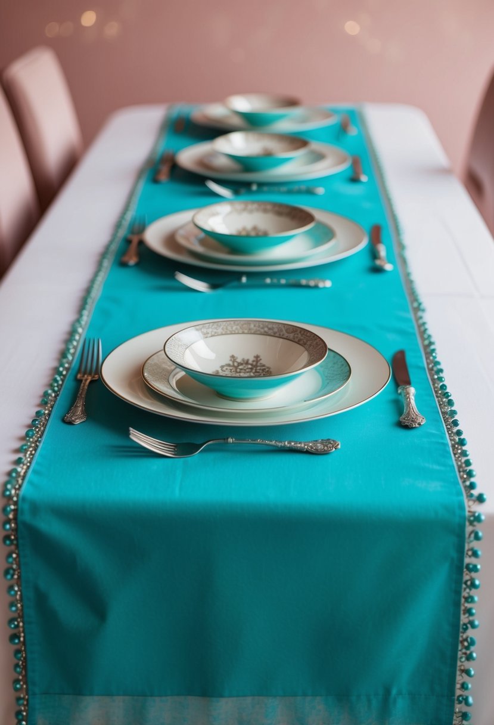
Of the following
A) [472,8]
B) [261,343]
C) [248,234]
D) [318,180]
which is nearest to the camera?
[261,343]

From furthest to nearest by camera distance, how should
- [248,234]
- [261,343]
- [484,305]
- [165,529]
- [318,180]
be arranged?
[318,180] > [248,234] > [484,305] > [261,343] > [165,529]

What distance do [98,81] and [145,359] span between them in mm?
2757

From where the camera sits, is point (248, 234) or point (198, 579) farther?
point (248, 234)

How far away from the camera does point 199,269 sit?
1.14 m

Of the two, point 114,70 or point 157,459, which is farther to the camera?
point 114,70

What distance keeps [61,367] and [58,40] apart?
8.89ft

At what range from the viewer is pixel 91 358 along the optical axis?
0.87m

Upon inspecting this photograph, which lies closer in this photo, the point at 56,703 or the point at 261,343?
the point at 56,703

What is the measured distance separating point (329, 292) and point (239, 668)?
0.54m

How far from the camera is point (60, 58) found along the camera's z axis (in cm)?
322

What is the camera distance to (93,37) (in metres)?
3.18

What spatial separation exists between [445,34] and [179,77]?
3.52 feet

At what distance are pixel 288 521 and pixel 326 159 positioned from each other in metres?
1.17

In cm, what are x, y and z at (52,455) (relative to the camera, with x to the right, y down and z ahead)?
(-17, 8, 70)

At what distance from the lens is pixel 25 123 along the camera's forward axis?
2018 mm

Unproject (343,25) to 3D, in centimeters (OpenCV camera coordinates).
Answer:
(38, -132, 312)

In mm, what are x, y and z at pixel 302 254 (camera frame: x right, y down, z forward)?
(78, -152, 1130)

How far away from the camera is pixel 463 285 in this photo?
1.09 meters

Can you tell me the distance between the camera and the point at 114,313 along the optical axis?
101 cm

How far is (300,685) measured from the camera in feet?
2.20

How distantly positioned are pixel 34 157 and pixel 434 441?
1638mm

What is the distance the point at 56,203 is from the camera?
1.47 metres
